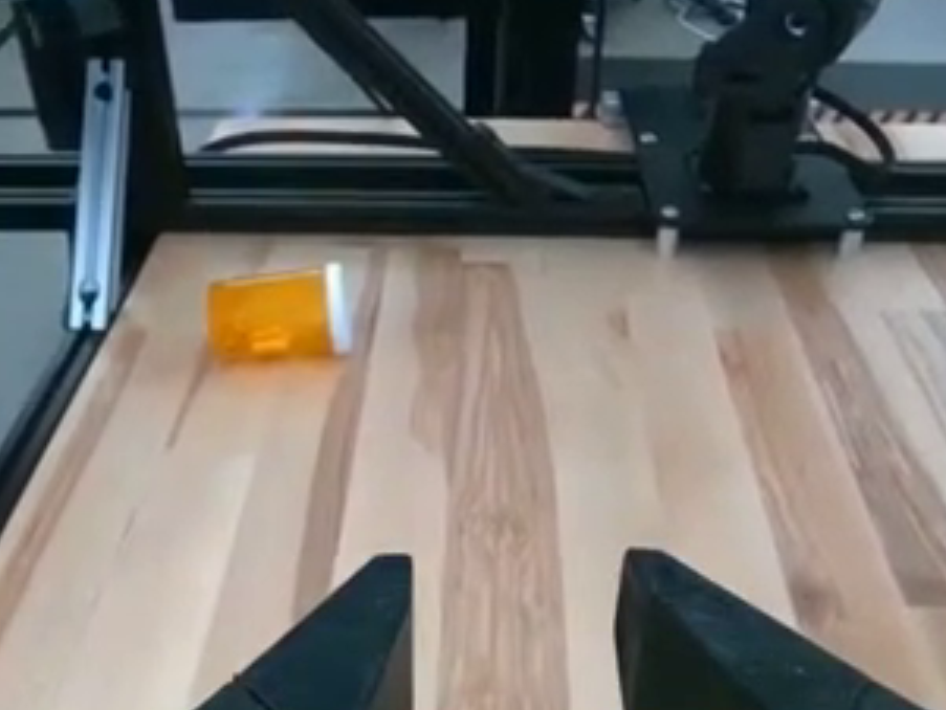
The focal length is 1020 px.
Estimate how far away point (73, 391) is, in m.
0.503
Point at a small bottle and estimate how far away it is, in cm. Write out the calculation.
Pixel: (278, 318)
Opposite edges: (207, 317), (348, 309)
Span in pixels = √((348 − 207)² + (317 − 309)²) = 141 px
Actual span ≈ 7.1 cm
Distance from the camera = focal length × actual span / span in pixels = 1020 × 7.1 / 141 = 51.4 cm
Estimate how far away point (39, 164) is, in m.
0.661
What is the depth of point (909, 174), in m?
0.637
